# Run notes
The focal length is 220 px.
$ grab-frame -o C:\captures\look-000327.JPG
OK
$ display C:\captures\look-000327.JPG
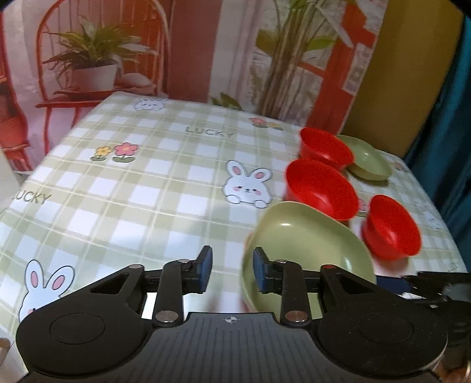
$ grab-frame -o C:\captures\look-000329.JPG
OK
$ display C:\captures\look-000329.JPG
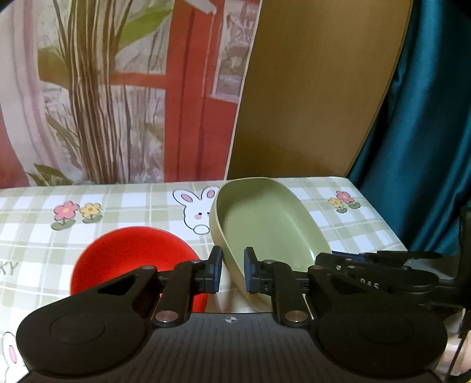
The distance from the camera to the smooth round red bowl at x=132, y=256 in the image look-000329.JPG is twenty centimetres.
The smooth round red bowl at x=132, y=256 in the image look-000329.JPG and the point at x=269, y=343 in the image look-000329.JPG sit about nineteen centimetres from each other.
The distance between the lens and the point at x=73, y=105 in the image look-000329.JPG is twenty-three centimetres.
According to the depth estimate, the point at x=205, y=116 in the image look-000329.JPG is thirty centimetres from the camera.
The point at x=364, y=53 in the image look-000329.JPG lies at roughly twenty-six centimetres from the camera.
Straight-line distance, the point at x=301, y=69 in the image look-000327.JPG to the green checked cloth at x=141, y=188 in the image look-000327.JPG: forty-six centimetres.
